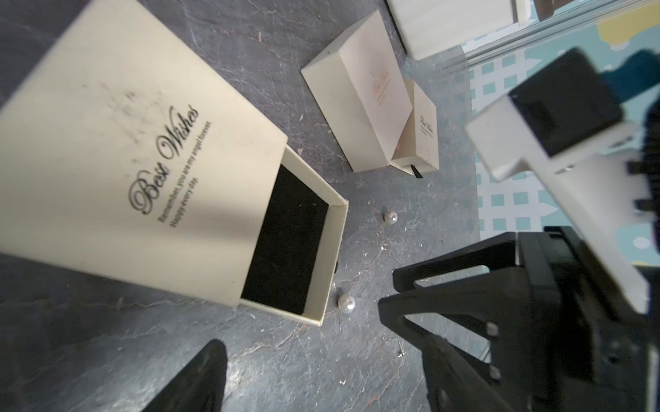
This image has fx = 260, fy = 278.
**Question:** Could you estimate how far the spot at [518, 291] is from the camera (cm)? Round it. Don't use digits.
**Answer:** Eleven centimetres

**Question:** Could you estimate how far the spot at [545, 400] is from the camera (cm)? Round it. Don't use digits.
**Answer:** Eleven centimetres

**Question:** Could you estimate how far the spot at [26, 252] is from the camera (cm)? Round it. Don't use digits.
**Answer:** Six centimetres

